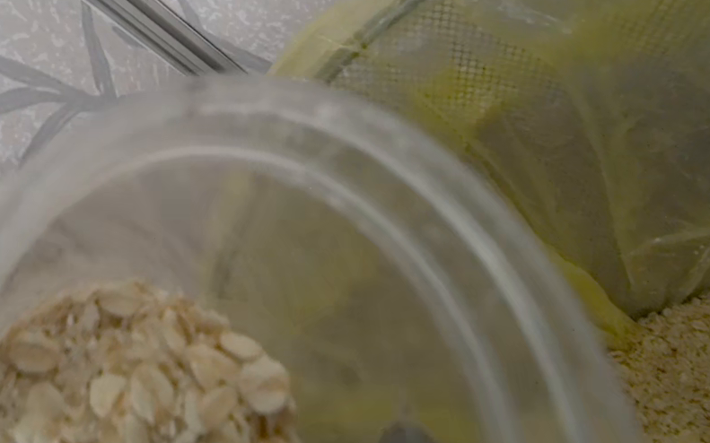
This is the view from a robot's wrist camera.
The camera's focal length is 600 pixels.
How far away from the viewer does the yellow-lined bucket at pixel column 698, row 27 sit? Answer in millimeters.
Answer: 256mm
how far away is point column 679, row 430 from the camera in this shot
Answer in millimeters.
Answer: 415mm
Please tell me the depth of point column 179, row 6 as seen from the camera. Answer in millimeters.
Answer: 567mm
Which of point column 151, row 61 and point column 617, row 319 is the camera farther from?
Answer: point column 151, row 61
